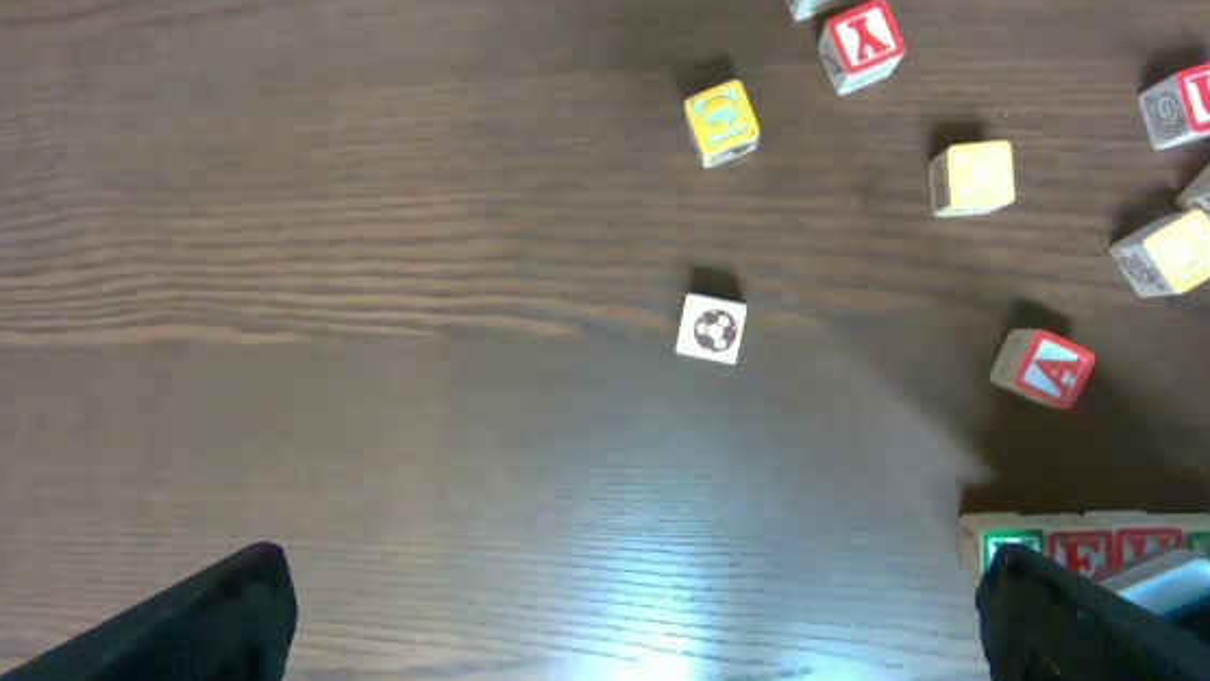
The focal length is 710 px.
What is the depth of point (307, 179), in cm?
41.0
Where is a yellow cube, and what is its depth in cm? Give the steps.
Position in the image: (723, 125)
Opposite edges: (710, 90), (735, 158)
Apparent span = sqrt((735 - 710)^2 + (158 - 90)^2) = 72 px
Real span: about 3.6 cm
Depth = focal length * real span / apparent span = 710 * 3.6 / 72 = 35.5 cm
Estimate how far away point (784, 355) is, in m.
0.378
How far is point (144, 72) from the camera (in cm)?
42.2
